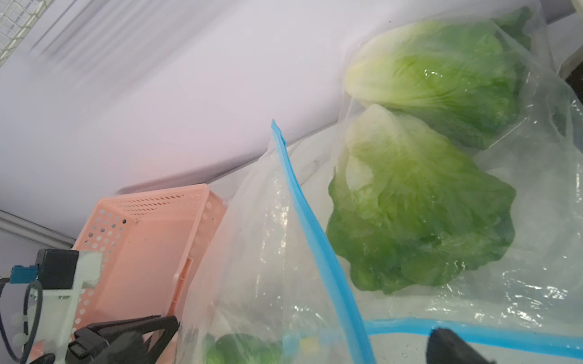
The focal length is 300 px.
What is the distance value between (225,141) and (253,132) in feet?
0.18

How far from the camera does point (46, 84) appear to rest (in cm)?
41.8

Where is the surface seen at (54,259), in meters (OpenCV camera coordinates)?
(-0.216, 0.066, 0.270)

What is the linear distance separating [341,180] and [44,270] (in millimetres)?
277

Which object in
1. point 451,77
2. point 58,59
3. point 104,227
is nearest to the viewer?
point 451,77

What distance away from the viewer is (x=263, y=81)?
422 mm

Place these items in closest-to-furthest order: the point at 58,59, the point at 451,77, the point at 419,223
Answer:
the point at 419,223 < the point at 451,77 < the point at 58,59

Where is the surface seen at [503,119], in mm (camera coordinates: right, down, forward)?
(187, -52, 271)

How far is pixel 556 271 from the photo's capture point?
239mm

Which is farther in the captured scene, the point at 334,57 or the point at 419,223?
the point at 334,57

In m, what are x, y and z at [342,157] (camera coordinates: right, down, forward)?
(0.050, -0.023, 0.297)

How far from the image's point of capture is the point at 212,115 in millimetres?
469

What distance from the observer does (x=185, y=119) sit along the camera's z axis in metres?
0.47

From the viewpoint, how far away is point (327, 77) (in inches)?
16.47

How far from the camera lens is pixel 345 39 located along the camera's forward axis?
376mm

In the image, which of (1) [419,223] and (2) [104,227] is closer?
(1) [419,223]

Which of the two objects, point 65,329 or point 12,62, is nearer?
point 65,329

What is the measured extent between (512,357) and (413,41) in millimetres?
259

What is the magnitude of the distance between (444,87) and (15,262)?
3.050 feet

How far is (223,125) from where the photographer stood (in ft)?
1.59

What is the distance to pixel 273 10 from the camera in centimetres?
34.7

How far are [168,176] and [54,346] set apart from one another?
0.35m

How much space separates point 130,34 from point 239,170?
24.6cm
